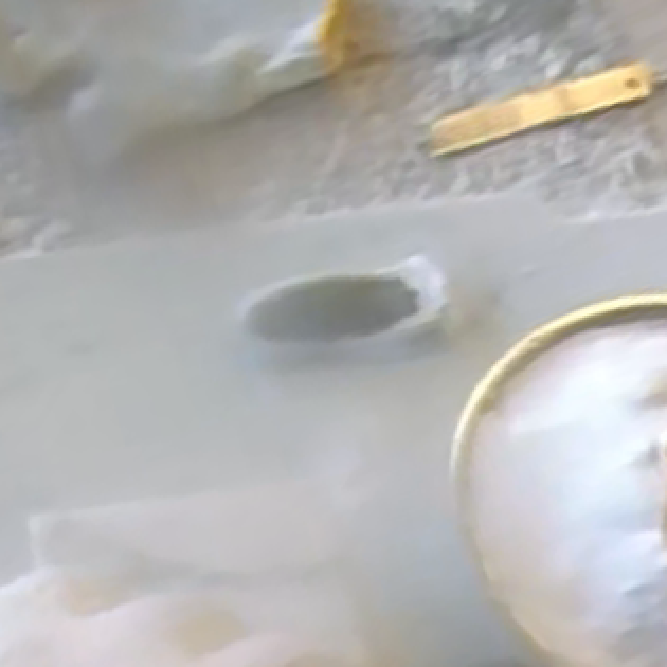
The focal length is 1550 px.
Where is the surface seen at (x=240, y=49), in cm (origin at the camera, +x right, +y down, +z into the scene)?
(-3.6, -10.9, 60.0)

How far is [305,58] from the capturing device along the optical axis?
23.69 inches

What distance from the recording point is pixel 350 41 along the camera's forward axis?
0.633 meters

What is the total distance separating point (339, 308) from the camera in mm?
530

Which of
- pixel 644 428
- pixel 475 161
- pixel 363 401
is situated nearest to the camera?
pixel 644 428

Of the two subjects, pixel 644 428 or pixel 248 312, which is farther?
pixel 248 312

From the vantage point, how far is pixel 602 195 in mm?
600

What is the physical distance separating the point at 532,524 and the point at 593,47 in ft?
0.862

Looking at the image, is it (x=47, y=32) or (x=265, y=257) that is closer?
(x=265, y=257)

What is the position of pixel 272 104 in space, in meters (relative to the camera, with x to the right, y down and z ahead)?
(-0.024, -0.088, 0.601)

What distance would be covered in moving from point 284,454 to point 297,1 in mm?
209

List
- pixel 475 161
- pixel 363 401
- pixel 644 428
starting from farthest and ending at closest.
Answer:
pixel 475 161, pixel 363 401, pixel 644 428

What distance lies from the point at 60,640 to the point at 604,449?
0.826ft

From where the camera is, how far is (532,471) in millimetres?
469

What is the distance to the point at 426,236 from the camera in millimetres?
570

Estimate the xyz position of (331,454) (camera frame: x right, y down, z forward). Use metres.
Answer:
(-0.001, 0.039, 0.504)

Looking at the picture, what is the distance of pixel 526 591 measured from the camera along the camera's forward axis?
44.6 cm

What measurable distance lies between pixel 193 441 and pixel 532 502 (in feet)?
0.369

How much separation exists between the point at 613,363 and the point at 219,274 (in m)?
0.139

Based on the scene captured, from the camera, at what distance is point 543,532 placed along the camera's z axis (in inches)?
17.95

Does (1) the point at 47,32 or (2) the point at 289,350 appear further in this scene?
(1) the point at 47,32

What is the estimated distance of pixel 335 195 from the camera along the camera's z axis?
583 mm
